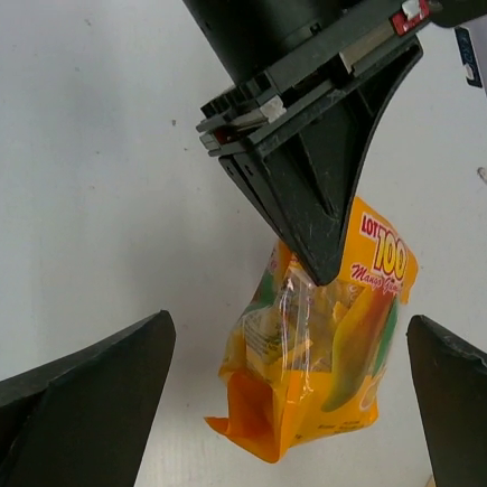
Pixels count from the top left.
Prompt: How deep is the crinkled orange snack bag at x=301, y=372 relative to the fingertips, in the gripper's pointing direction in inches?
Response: 0.7

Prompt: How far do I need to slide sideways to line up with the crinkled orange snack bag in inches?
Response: 0.1 right

